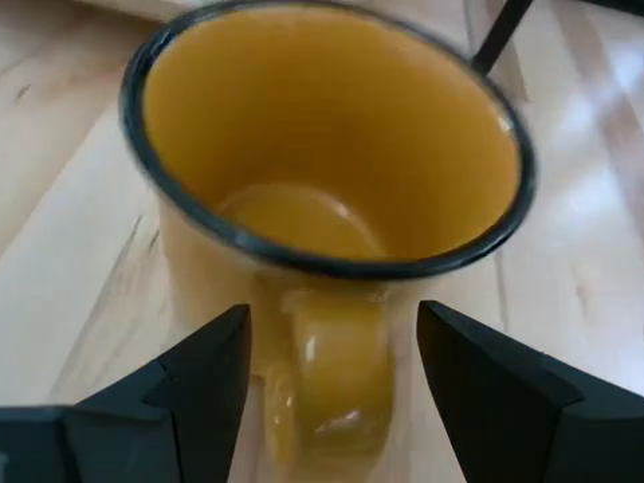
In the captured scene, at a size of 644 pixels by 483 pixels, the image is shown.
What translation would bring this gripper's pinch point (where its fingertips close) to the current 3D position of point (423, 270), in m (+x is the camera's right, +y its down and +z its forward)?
(0.020, -0.014, -0.011)

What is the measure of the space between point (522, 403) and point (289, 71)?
0.419ft

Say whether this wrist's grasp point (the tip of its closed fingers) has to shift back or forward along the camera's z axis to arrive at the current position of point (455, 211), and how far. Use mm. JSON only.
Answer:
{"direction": "forward", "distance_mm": 35}

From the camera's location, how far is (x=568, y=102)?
0.343m

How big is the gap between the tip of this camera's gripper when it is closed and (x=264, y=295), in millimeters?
18

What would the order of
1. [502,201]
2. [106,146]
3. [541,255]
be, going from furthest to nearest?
[541,255], [106,146], [502,201]

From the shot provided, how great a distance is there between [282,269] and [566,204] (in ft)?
0.778

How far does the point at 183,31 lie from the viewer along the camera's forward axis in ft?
0.403

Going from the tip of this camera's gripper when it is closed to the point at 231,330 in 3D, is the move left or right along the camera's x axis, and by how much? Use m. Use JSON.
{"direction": "left", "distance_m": 0.021}

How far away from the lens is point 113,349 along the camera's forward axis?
0.157 m

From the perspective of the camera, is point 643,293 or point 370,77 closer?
point 370,77

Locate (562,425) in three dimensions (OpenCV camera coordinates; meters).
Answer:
(0.031, 0.024, 0.059)

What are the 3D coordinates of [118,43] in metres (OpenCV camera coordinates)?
(-0.127, -0.123, 0.262)

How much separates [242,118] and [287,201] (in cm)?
4.5

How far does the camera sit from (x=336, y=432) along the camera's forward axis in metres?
0.099

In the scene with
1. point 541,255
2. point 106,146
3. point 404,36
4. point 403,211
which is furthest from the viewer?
point 541,255

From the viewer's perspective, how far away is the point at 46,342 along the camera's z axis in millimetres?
152

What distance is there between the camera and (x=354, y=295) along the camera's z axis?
10.3cm

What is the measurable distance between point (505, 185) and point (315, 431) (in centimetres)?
8.2

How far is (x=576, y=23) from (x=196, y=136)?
1.465 ft

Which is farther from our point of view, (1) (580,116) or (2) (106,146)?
(1) (580,116)

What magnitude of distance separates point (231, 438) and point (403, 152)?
0.385 feet

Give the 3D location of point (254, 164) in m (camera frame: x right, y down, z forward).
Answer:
(-0.028, -0.032, 0.179)

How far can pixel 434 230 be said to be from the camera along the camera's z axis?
15.6cm

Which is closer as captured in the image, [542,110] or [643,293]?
[643,293]

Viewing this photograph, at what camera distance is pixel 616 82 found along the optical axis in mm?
383

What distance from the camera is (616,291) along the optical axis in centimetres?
23.7
